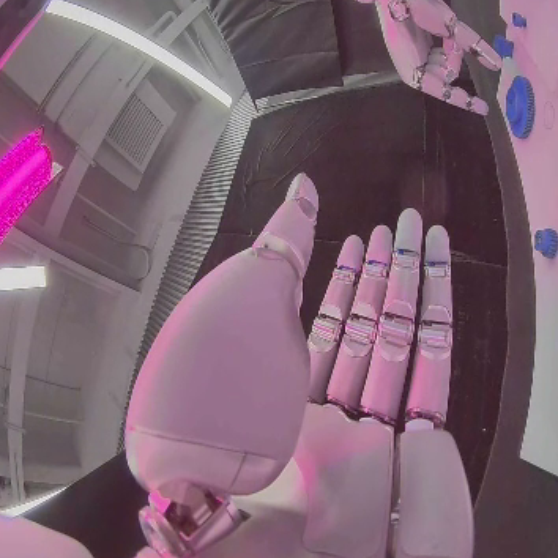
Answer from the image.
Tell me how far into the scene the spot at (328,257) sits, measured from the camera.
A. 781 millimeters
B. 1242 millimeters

A. 781 millimeters

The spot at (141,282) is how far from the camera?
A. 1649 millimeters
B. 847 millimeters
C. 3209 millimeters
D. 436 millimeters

A. 1649 millimeters

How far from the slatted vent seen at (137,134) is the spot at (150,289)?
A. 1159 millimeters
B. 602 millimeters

A. 1159 millimeters

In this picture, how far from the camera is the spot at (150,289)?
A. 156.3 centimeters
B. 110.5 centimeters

A. 156.3 centimeters

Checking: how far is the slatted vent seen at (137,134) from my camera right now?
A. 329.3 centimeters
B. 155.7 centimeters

B. 155.7 centimeters

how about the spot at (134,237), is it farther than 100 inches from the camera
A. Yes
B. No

B. No

